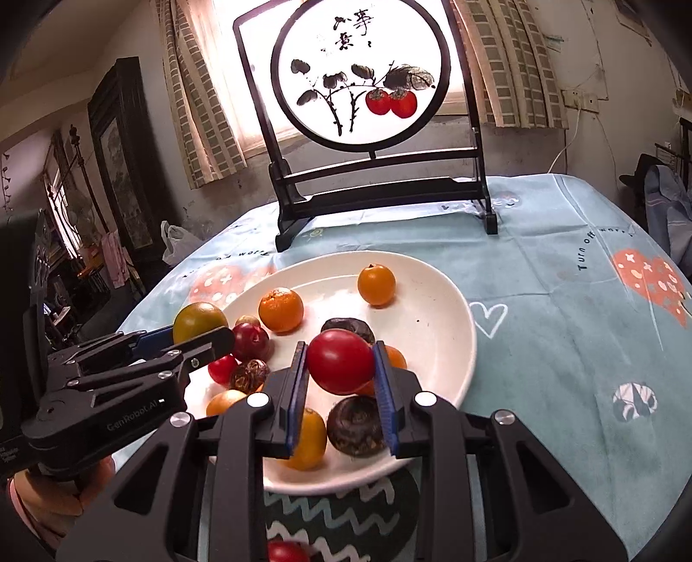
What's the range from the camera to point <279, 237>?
44.6 centimeters
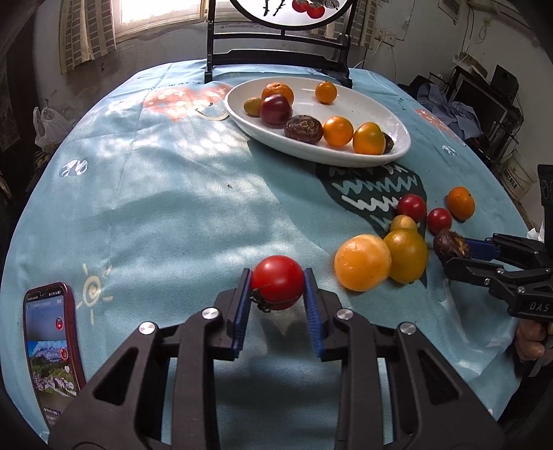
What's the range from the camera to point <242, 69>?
42.9 centimeters
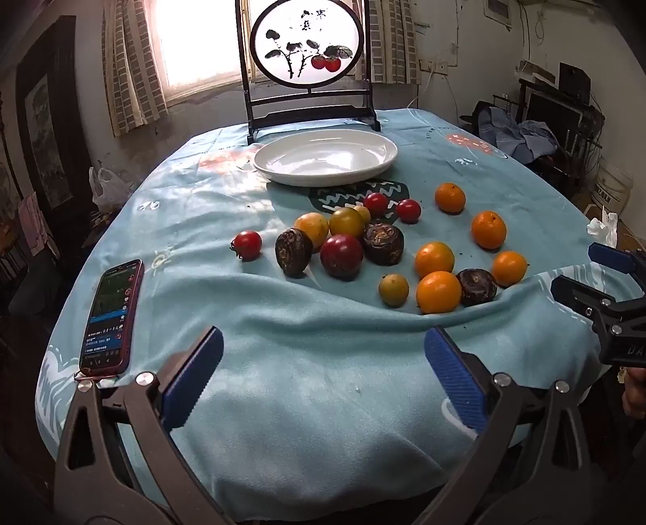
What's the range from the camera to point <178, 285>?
22.7 centimeters
